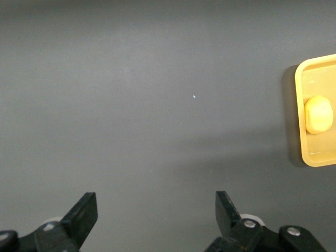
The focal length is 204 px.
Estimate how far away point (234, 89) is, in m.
0.508
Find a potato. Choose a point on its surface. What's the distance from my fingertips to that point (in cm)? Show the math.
Where the fingertips would meet: at (157, 205), depth ≈ 16.4 cm
Potato: at (318, 114), depth ≈ 46.1 cm
Ahead = object depth - fingertip depth = 46.1 - 16.4 = 29.7 cm
Right of the fingertips ≈ 35.1 cm
Down from the fingertips ≈ -9.3 cm
Straight-line distance = sqrt(ahead^2 + right^2 + down^2) = sqrt(29.7^2 + 35.1^2 + (-9.3)^2) = 46.9 cm
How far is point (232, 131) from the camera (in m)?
0.526
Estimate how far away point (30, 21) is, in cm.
49.3
